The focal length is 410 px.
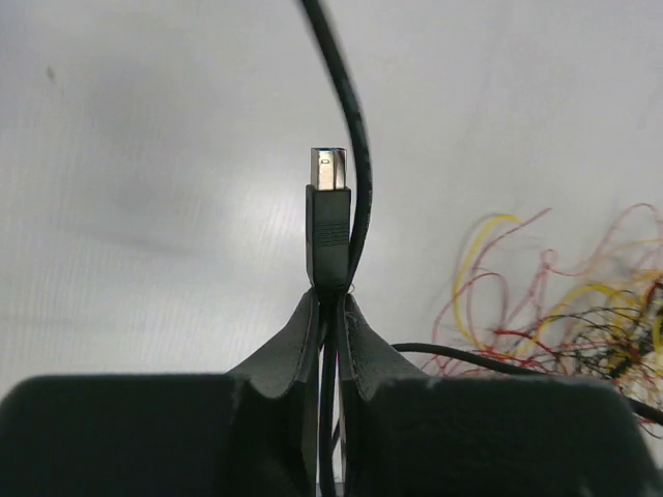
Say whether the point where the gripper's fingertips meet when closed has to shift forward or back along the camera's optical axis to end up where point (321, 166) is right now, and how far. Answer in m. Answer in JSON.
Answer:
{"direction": "back", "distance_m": 0.028}

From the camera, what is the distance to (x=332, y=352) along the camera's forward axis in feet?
0.42

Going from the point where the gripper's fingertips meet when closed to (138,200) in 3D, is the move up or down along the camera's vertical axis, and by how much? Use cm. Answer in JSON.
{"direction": "up", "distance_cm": 5.5}

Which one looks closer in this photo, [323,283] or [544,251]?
[323,283]

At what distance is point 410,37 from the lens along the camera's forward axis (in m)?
0.33

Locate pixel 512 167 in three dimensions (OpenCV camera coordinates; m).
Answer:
(0.189, -0.087, 0.387)

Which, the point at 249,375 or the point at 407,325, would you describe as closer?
the point at 249,375

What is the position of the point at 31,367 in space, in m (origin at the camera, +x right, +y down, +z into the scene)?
(-0.191, 0.074, 0.276)

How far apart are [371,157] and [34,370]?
0.29 m

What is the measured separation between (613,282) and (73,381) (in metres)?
0.58

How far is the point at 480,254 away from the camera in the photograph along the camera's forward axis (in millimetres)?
387

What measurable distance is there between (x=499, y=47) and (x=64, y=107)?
0.35 m

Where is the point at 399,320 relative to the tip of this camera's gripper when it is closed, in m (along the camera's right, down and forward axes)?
(0.075, 0.041, 0.217)

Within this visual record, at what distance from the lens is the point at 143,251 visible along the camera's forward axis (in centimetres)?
28.6

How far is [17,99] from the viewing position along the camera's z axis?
24.6cm

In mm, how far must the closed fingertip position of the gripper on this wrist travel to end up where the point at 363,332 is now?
49

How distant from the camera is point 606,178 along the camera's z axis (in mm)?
441

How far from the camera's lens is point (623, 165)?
0.45 metres

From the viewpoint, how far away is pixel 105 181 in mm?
270

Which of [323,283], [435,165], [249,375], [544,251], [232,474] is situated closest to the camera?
[232,474]

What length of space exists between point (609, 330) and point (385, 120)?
394 millimetres

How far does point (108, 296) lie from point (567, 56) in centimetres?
46.6

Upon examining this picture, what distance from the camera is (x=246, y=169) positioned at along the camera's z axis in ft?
0.98

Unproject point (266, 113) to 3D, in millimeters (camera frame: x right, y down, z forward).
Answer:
(-37, -105, 297)

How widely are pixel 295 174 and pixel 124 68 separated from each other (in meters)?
0.13

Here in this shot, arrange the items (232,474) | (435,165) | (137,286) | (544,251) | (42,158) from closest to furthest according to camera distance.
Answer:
(232,474) < (42,158) < (137,286) < (435,165) < (544,251)

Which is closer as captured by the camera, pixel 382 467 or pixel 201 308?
pixel 382 467
